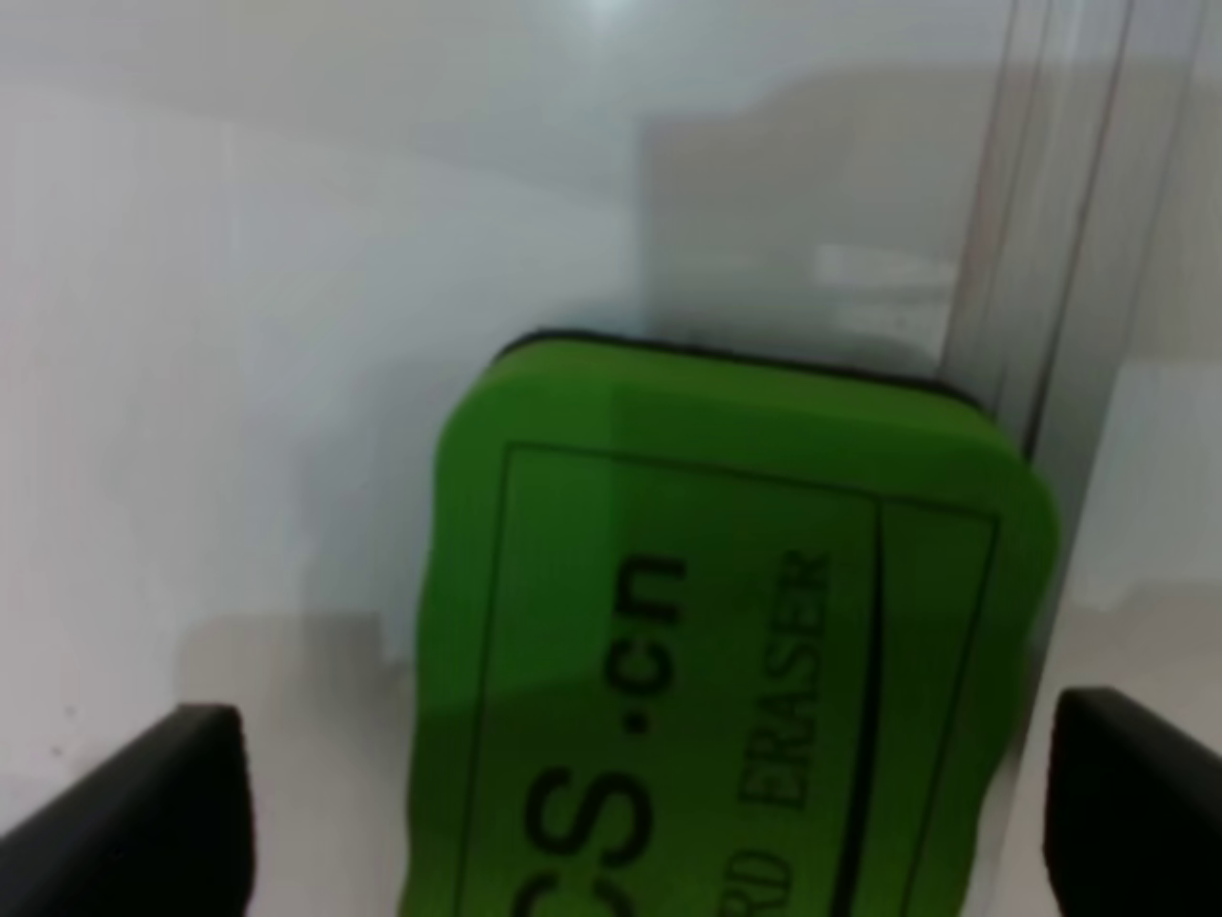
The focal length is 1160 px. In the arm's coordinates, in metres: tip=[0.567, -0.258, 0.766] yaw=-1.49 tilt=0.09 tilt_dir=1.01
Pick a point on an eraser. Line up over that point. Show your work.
Eraser: pixel (726, 650)
Where the gripper would land: (640, 739)
Error right in the image: about 0.009 m
Error up in the image: about 0.010 m
Image right, in the arm's axes = (cos(yaw), sin(yaw)) = (cos(-1.49), sin(-1.49)) = (0.081, -0.997)
Image up, in the arm's axes = (-sin(yaw), cos(yaw)) = (0.997, 0.081)
Move = error right * image right + error up * image up = 0.009 * (0.081, -0.997) + 0.010 * (0.997, 0.081) = (0.011, -0.008) m
Target = tip + move = (0.567, -0.258) + (0.011, -0.008) = (0.578, -0.266) m
Distance to move = sqrt(0.011^2 + (-0.008)^2) = 0.014 m
Lined up before the move (within 0.02 m)? 0.014 < 0.02, so yes
